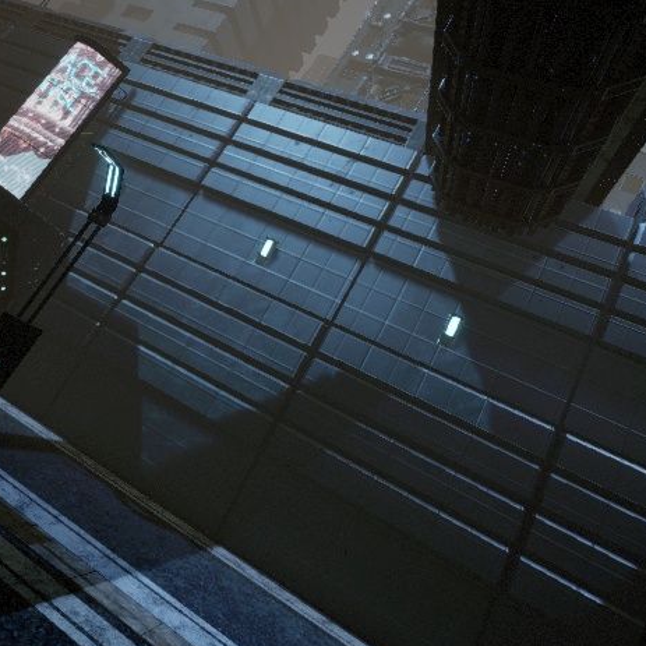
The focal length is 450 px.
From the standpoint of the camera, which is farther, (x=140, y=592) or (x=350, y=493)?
(x=350, y=493)

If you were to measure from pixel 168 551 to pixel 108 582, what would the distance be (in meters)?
2.31

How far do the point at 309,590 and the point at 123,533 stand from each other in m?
4.31

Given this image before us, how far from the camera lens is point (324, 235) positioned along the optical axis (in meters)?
12.8

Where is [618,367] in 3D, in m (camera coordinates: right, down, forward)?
(6.97, 1.06, 10.57)

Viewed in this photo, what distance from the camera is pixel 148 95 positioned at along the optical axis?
15765mm

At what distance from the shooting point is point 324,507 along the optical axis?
1046 cm

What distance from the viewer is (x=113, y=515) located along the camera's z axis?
8760 millimetres

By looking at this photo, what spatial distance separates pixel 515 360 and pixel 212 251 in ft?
29.2

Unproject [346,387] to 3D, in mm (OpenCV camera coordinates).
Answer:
(585, 1607, 11141)

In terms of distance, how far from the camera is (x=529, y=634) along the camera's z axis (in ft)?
29.7

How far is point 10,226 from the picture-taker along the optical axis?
40.4 feet

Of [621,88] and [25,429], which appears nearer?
[621,88]

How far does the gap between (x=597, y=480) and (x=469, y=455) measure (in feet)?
8.75

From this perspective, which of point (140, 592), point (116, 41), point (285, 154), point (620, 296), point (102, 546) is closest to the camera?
point (140, 592)

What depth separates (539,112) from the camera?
817 centimetres

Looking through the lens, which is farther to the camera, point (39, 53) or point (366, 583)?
point (39, 53)

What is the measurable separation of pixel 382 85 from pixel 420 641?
3040cm

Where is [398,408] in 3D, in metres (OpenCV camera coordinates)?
(1.81, 2.06, 10.78)

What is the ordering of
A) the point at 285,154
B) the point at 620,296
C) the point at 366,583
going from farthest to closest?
the point at 285,154 > the point at 620,296 > the point at 366,583

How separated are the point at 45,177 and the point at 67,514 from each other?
11646 millimetres

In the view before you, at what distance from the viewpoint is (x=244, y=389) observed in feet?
37.8

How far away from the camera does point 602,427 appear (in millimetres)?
10177
